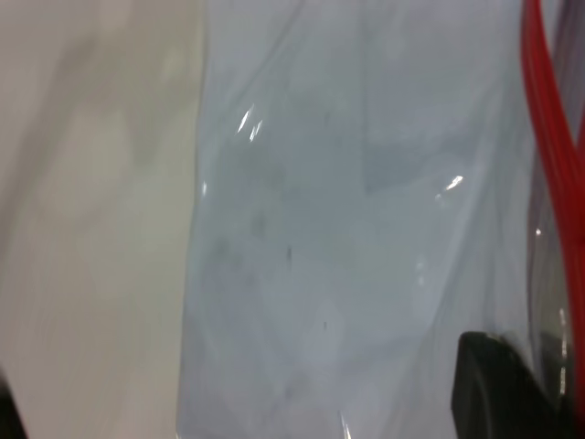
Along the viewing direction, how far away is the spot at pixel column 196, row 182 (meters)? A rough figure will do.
0.30 meters
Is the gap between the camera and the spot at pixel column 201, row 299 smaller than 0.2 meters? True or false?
false
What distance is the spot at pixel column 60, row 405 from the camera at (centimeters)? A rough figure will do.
36 centimeters
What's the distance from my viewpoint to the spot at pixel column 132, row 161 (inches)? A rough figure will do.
14 inches
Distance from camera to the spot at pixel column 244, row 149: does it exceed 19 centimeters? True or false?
true
